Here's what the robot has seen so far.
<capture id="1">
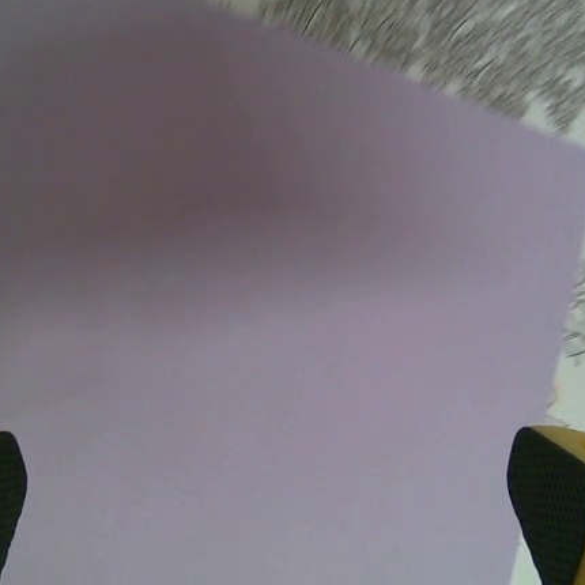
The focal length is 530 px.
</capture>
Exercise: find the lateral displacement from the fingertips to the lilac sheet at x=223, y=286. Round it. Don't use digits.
left one centimetre
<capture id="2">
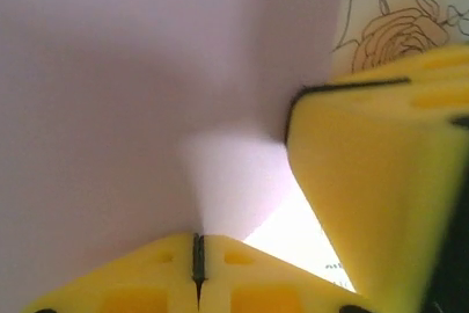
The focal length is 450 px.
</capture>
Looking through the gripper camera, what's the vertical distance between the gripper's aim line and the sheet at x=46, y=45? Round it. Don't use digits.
up five centimetres
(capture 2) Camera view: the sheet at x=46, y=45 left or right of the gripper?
left
